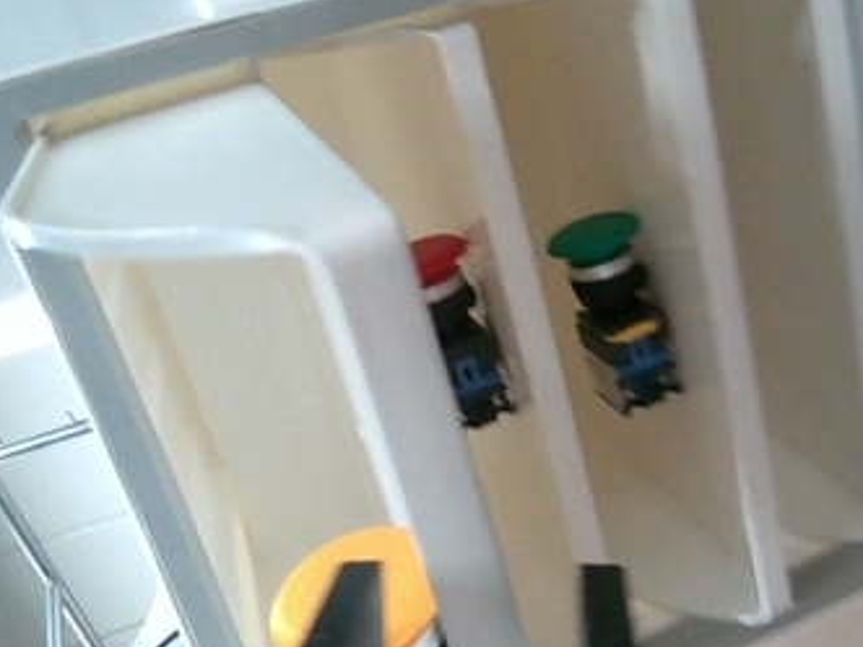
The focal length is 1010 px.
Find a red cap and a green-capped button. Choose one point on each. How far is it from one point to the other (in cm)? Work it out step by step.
Red cap: at (440, 253), depth ≈ 40.1 cm
Green-capped button: at (591, 240), depth ≈ 40.4 cm
Gap in the image plane ≈ 6.0 cm
Depth gap = 40.4 − 40.1 = 0.3 cm
Straight-line distance = √(gap in the image plane² + depth gap²) = √(6.0² + 0.3²) = 6.0 cm
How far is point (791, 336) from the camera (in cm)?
41.5
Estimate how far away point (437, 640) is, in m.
0.18
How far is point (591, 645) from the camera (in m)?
0.14
